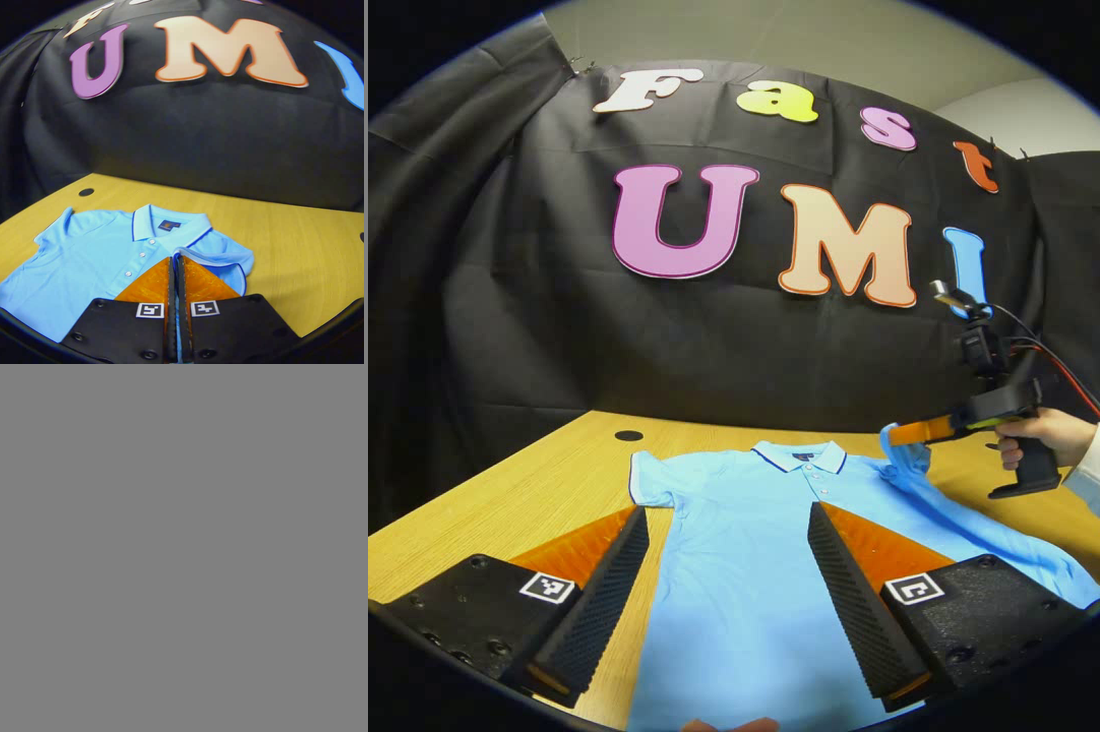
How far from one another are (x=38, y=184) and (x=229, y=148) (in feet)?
2.936

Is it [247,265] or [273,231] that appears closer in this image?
[247,265]

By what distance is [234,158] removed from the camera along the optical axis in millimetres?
379

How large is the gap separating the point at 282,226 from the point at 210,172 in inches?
9.39

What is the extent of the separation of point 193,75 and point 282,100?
21.2 centimetres

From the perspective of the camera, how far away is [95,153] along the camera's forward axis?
0.498m

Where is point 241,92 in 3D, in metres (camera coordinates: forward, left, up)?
(0.289, -0.134, 0.229)

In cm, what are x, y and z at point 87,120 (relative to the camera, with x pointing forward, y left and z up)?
(42.2, 30.0, 23.1)

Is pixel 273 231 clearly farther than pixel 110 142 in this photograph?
No

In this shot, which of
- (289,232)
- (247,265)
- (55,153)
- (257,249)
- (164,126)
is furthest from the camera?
(55,153)

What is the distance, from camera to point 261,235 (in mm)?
279

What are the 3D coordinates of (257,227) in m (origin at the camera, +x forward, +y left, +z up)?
(0.303, -0.161, -0.107)

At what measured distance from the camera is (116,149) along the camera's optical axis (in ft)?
1.532

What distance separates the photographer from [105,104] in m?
0.383

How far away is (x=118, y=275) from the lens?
19.8 cm

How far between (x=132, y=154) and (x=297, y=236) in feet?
1.635

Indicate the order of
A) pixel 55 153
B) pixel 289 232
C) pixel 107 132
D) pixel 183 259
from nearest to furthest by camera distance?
pixel 183 259 < pixel 289 232 < pixel 107 132 < pixel 55 153

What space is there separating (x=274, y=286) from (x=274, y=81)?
1.473 feet

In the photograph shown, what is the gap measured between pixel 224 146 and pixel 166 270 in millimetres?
337

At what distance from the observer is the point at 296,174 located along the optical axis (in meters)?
0.337

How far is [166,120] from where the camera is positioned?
14.76 inches

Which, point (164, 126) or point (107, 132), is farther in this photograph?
point (107, 132)

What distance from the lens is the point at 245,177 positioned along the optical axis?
0.395 m
